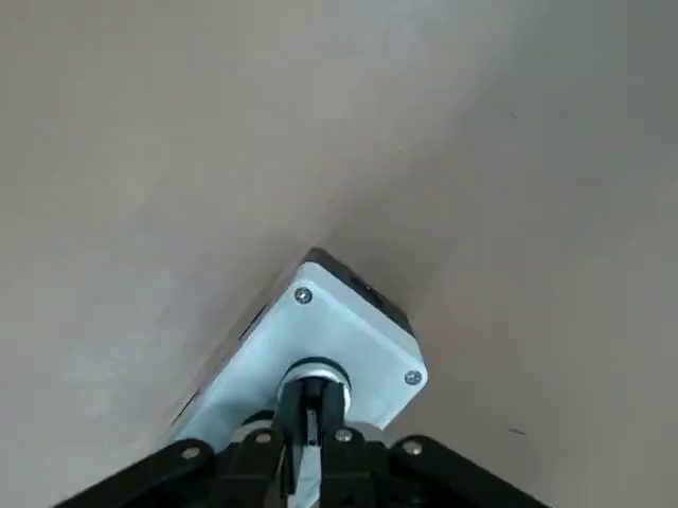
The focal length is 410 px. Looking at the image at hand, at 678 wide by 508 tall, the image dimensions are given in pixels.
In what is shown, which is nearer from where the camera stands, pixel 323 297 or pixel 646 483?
pixel 323 297

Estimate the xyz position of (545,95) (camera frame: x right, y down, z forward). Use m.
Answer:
(0.104, -0.082, 0.207)

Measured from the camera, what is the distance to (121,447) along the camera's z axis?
0.847 ft

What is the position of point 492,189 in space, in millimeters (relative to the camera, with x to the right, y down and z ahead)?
(81, -35, 218)

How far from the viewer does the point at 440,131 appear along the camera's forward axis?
0.212 meters

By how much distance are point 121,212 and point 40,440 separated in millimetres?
161

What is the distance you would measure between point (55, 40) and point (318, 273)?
0.180m

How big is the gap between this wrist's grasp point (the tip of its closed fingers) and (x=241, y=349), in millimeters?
38

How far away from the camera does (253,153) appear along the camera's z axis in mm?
216

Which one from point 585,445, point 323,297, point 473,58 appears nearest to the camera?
point 323,297

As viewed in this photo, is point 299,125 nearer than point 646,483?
Yes

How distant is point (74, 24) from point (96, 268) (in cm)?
12.6

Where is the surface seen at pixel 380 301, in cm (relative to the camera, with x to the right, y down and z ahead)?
(2.1, 2.4, 21.3)

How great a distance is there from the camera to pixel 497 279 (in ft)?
0.753

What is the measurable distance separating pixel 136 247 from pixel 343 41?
0.512 feet

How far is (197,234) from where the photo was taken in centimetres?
22.6

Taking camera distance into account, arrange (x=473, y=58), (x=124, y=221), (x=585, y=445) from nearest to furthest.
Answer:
(x=473, y=58) → (x=124, y=221) → (x=585, y=445)

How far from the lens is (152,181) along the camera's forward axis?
0.220m

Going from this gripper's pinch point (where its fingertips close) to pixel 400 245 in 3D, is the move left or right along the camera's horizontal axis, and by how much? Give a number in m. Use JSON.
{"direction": "right", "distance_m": 0.042}

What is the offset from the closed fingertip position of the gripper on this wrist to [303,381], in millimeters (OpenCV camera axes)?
(-6, -7, 1)

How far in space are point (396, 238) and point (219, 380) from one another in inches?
4.54

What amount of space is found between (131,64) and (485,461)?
1.001 ft

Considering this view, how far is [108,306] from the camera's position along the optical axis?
236 millimetres

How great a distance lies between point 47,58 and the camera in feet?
0.678

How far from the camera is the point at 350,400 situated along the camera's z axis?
0.165 metres

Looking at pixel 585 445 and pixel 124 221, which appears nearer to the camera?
pixel 124 221

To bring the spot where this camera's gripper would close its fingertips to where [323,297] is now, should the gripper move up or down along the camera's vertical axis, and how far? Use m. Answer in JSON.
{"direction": "up", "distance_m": 0.038}
